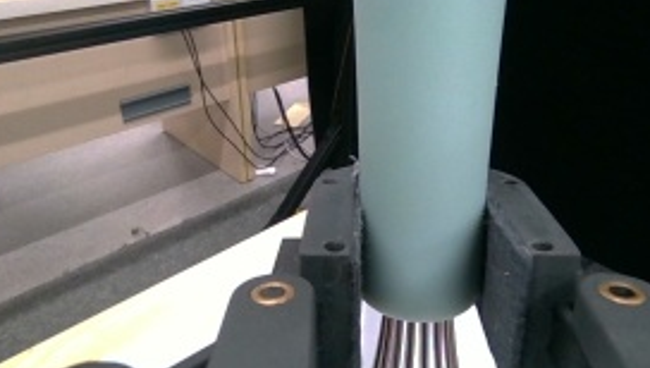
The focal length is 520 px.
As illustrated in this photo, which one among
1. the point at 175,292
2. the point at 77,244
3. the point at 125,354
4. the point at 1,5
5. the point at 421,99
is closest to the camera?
the point at 421,99

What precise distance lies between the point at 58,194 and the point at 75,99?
574 millimetres

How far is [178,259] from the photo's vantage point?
5.251 ft

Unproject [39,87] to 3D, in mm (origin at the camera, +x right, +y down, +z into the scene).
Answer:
(-731, -249, 1380)

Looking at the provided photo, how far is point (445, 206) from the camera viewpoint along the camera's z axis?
0.280ft

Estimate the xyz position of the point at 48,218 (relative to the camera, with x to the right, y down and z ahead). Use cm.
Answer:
(-90.4, 11.4, 176.7)

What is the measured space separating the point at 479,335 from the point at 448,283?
16.82 inches

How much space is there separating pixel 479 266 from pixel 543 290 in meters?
0.019

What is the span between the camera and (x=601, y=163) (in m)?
0.701

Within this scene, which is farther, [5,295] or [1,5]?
[5,295]

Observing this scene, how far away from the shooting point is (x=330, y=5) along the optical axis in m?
1.469

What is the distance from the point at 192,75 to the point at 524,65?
1172 millimetres

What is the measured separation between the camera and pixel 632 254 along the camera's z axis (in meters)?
0.713

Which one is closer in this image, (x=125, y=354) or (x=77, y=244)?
(x=125, y=354)

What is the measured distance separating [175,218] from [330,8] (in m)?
0.852

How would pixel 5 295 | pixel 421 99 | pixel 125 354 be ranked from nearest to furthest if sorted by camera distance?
pixel 421 99, pixel 125 354, pixel 5 295

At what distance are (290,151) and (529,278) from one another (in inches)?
82.56

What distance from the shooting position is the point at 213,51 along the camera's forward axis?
1.672 meters

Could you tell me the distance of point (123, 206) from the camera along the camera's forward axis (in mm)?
1830

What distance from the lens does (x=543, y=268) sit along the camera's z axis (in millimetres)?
74

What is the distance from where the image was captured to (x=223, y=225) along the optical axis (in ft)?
5.705

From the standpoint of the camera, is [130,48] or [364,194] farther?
[130,48]

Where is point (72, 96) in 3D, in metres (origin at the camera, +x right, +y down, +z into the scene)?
(-0.677, -0.236, 1.444)
